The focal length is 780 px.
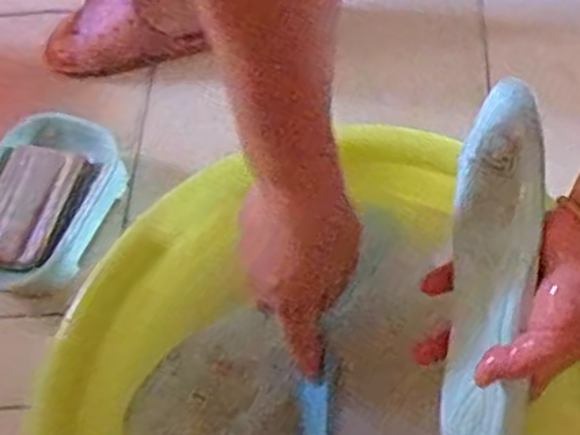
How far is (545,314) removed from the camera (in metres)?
0.39

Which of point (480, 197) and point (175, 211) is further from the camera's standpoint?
point (175, 211)

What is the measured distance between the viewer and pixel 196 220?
0.55 metres

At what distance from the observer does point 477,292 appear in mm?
427

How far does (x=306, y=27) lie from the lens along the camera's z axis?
382 mm

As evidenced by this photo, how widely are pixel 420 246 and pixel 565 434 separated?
0.15m

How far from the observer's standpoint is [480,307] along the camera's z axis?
42.5cm

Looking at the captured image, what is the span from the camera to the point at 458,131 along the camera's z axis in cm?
63.7

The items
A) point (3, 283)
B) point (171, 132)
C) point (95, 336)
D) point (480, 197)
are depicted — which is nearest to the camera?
point (480, 197)

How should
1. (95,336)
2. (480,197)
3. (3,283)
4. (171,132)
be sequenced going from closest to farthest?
1. (480,197)
2. (95,336)
3. (3,283)
4. (171,132)

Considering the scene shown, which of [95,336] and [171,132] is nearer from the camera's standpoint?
[95,336]

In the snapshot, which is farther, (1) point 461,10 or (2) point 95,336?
(1) point 461,10

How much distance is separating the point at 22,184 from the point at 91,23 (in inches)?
5.95

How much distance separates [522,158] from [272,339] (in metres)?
0.22

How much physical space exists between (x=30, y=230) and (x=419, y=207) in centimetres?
29.8

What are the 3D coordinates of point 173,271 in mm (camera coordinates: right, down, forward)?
(-72, 34, 542)

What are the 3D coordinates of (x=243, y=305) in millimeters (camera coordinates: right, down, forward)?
(-27, 57, 546)

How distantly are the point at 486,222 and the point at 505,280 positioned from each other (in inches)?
1.36

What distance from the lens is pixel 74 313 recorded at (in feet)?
1.71

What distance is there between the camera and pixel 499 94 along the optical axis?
430 millimetres

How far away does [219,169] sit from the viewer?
0.56 meters

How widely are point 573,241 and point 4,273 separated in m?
0.42

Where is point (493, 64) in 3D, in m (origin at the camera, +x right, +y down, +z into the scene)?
(0.177, -0.133, 0.648)
